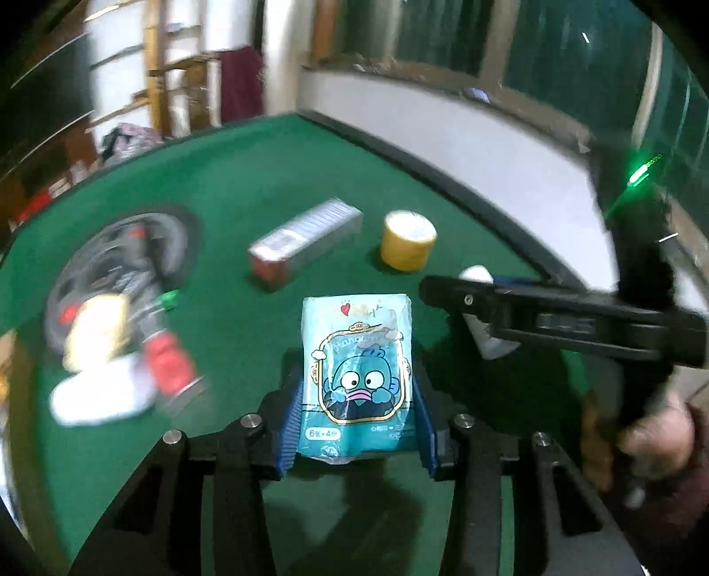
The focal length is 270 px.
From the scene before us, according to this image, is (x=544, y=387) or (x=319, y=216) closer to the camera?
(x=544, y=387)

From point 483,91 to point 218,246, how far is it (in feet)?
3.84

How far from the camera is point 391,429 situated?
0.311 ft

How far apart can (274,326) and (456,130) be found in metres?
1.13

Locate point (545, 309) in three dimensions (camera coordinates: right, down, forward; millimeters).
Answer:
(104, 5, 124)

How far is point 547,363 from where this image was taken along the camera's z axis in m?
0.21

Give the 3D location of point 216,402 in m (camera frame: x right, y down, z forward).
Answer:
(-0.098, 0.071, 0.165)

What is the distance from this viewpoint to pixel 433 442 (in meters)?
0.07

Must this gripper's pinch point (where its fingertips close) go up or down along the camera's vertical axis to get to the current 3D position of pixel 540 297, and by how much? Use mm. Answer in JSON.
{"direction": "up", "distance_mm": 37}

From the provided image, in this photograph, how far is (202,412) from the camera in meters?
0.16

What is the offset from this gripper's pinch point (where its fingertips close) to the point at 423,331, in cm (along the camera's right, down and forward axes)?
(5.7, -1.0, 9.2)

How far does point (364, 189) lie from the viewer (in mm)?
364

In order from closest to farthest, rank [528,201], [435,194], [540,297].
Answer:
[540,297], [435,194], [528,201]

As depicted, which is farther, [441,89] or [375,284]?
[441,89]

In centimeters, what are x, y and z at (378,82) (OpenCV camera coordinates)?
(11.6, -113.5, 107.9)

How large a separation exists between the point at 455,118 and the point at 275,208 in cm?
100.5

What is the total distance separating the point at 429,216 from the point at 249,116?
1.03 m

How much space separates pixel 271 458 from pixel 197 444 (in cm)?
2.6

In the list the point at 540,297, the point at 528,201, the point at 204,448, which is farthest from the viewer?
the point at 528,201

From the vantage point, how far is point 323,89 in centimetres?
139.5

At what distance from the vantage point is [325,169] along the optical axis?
39.6 cm

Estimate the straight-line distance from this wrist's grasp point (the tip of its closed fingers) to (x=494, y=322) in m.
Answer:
0.08

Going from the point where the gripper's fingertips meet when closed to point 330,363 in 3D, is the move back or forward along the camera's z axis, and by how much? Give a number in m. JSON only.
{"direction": "back", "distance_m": 0.022}

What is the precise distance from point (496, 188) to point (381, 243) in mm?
894

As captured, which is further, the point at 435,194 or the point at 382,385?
the point at 435,194

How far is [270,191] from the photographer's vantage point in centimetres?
34.0

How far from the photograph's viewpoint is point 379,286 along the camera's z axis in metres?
0.25
